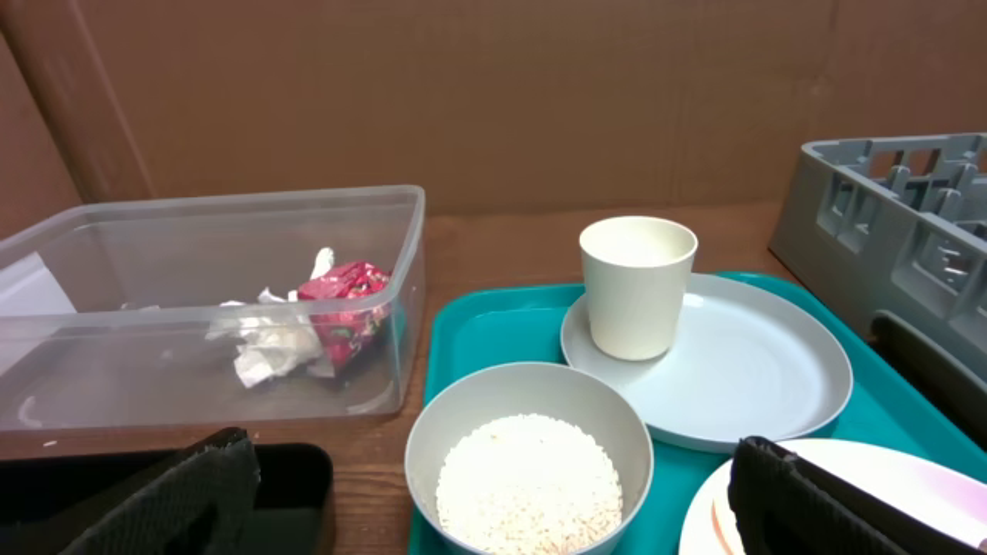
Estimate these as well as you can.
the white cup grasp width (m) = 0.063
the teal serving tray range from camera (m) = 0.413
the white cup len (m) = 0.102
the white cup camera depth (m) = 0.359
